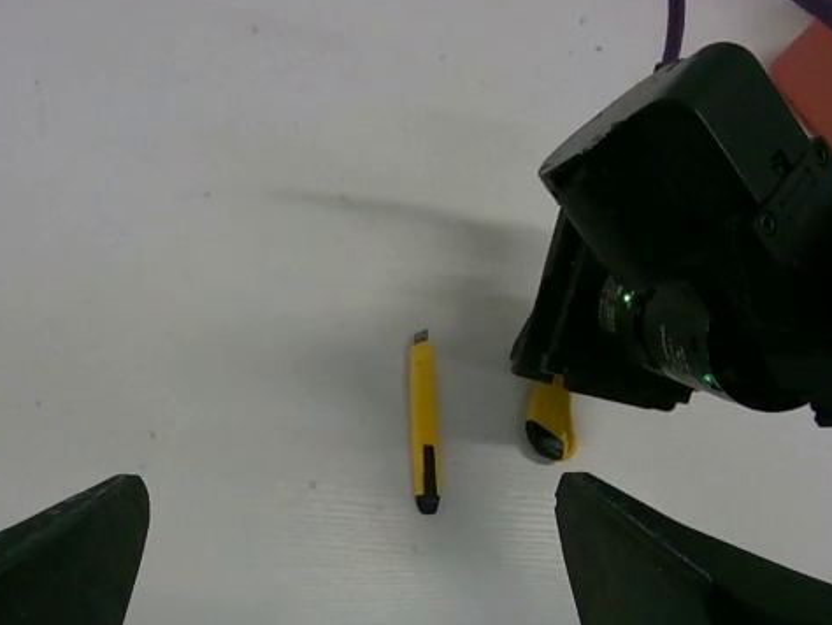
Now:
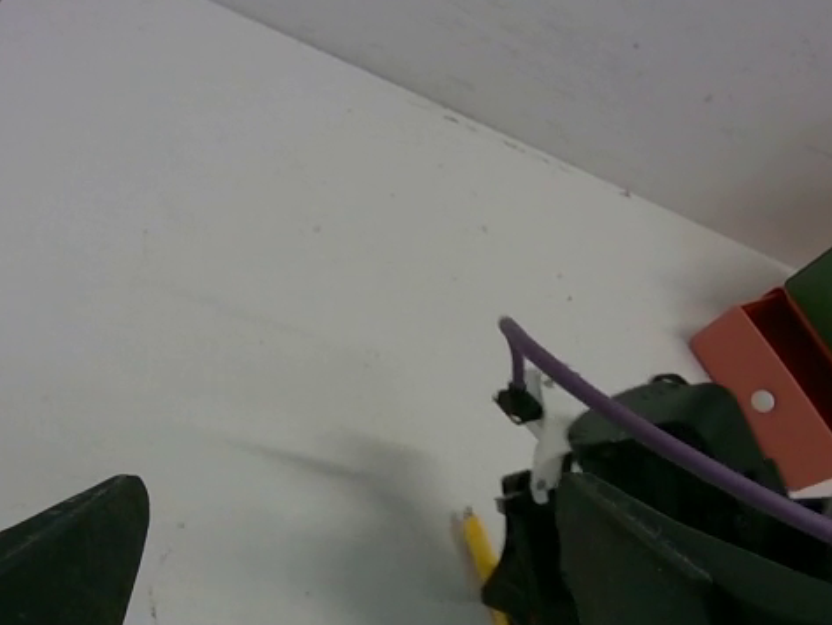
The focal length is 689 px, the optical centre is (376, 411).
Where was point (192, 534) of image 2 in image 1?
[167, 439]
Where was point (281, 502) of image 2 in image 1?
[266, 381]
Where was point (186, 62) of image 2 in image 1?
out of view
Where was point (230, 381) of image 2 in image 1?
[180, 247]
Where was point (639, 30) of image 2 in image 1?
out of view
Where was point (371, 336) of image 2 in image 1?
[346, 153]
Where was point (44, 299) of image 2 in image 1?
out of view
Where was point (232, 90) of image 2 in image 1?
out of view
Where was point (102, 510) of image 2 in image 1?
on the gripper
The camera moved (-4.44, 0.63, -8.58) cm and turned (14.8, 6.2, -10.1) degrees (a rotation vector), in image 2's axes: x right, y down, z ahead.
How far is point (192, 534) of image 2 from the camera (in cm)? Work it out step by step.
In image 1: (167, 439)
Lens distortion: small
Without the rotation = (167, 439) rotated by (-14.8, -6.2, 10.1) degrees = (54, 579)
Shift in x = 54 - 192 = -138 px
Pixels from centre = 54 - 376 = -322 px
Depth = (focal length * move right - pixels from centre * move ahead) / shift = (689 * (-4.44) - (-322) * (-8.58)) / (-138) = (-3059.16 - 2762.76) / (-138) = -5821.92 / (-138) = 42.2 cm
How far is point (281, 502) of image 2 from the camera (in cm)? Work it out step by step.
In image 1: (266, 381)
Lens distortion: small
Without the rotation = (266, 381) rotated by (-14.8, -6.2, 10.1) degrees = (176, 535)
Shift in x = 176 - 281 = -105 px
Pixels from centre = 176 - 376 = -200 px
Depth = (focal length * move right - pixels from centre * move ahead) / shift = (689 * (-4.44) - (-200) * (-8.58)) / (-105) = (-3059.16 - 1716) / (-105) = -4775.16 / (-105) = 45.5 cm
